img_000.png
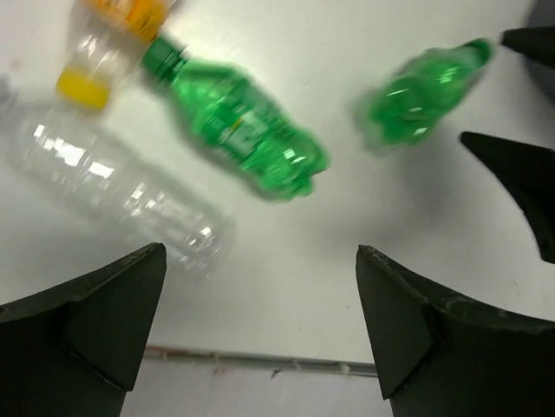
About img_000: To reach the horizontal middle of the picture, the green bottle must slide left.
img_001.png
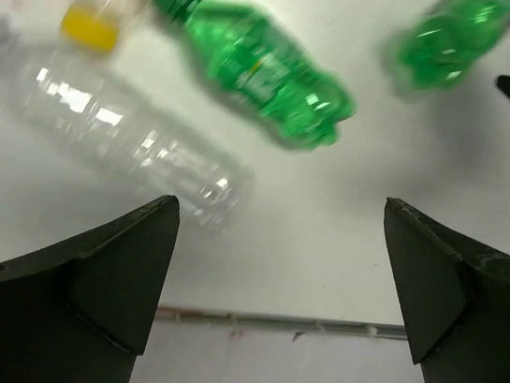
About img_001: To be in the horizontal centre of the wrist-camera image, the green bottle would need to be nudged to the left.
